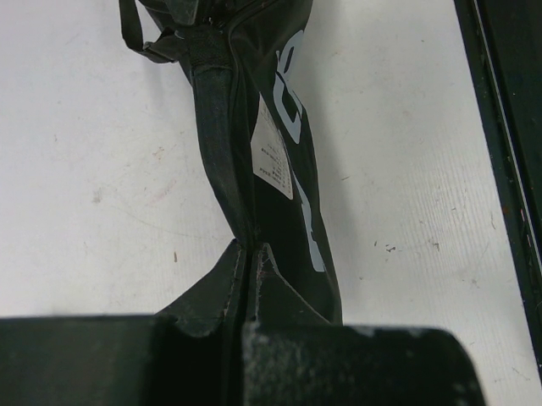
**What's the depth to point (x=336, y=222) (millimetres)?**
389 mm

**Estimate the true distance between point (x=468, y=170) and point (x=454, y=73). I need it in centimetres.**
10.1 cm

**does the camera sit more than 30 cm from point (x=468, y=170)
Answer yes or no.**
Yes

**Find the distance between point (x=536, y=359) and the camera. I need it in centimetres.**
34.1 cm

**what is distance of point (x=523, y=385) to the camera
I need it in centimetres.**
34.1 cm

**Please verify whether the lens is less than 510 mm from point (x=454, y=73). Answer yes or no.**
Yes

